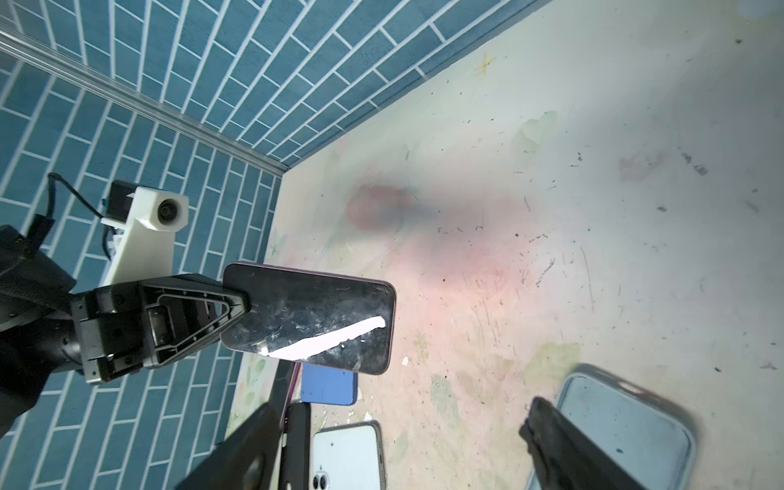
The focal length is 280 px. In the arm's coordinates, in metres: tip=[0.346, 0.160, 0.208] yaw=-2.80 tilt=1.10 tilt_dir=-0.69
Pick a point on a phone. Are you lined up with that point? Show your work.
Phone: at (308, 307)
Going straight down, the gripper lands at: (568, 397)
Error right in the image ≈ -0.119 m
Error up in the image ≈ 0.059 m
Image right, in the arm's axes = (cos(yaw), sin(yaw)) = (cos(-2.80), sin(-2.80)) = (-0.942, -0.335)
Image up, in the arm's axes = (-sin(yaw), cos(yaw)) = (0.335, -0.942)
Move = error right × image right + error up × image up = -0.119 × (-0.942, -0.335) + 0.059 × (0.335, -0.942) = (0.132, -0.016) m
Target = tip + move = (0.346, 0.160) + (0.132, -0.016) = (0.478, 0.144) m
Distance to move = √(0.132² + (-0.016)²) = 0.133 m
Lined up (within 0.02 m)? 0.133 ≥ 0.02, so no
